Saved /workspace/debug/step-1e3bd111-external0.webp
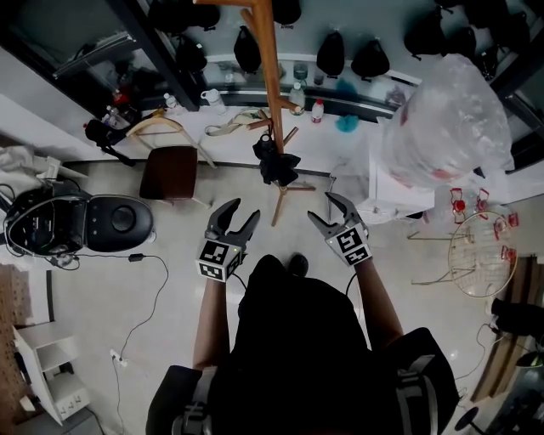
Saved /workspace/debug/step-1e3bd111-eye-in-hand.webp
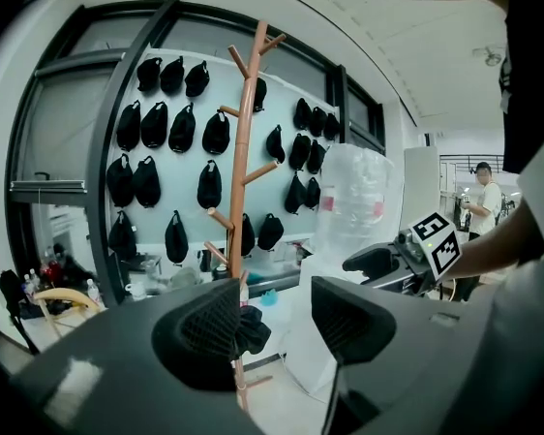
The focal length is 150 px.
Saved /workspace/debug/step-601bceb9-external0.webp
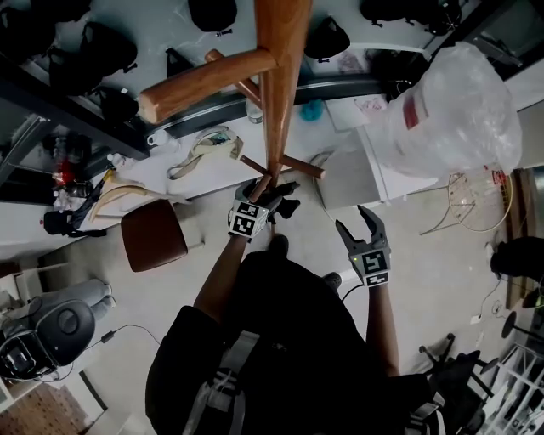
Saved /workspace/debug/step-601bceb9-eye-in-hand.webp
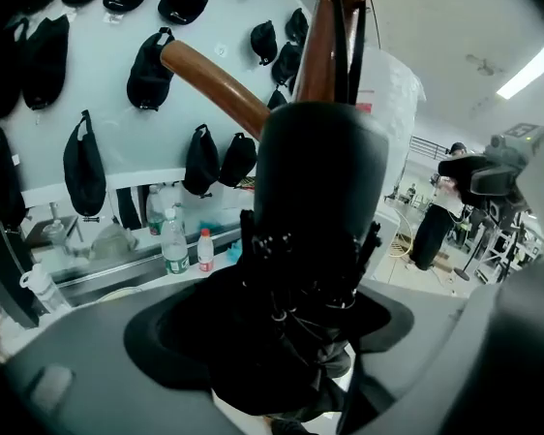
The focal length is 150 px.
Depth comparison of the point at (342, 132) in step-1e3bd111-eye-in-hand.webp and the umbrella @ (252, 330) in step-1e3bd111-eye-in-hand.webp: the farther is the point at (342, 132) in step-1e3bd111-eye-in-hand.webp.
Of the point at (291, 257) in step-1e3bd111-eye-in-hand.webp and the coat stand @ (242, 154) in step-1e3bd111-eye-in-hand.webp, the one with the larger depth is the point at (291, 257) in step-1e3bd111-eye-in-hand.webp.
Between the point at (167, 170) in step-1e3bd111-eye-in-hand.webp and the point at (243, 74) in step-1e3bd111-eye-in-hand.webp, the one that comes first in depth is the point at (243, 74) in step-1e3bd111-eye-in-hand.webp.
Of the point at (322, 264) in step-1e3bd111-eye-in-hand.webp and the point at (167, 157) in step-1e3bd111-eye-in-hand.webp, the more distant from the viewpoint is the point at (167, 157) in step-1e3bd111-eye-in-hand.webp.
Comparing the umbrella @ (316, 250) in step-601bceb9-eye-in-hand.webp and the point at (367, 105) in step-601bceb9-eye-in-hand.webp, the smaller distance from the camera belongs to the umbrella @ (316, 250) in step-601bceb9-eye-in-hand.webp.
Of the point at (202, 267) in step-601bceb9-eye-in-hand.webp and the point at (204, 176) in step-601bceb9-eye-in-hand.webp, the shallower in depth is the point at (204, 176) in step-601bceb9-eye-in-hand.webp.
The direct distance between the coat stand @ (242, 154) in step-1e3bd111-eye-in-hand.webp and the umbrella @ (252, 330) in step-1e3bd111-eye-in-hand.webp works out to 446 millimeters.
